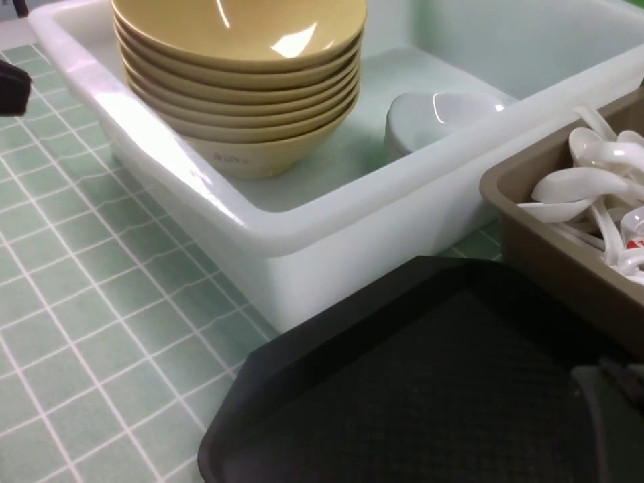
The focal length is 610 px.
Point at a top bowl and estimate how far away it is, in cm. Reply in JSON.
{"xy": [243, 35], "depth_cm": 56.7}
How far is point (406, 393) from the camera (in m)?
0.451
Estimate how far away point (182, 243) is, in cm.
55.6
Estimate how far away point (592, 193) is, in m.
0.498
